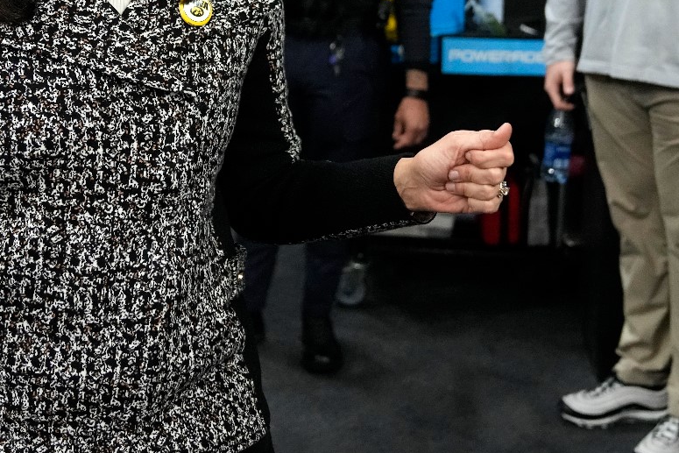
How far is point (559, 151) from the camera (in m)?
4.877
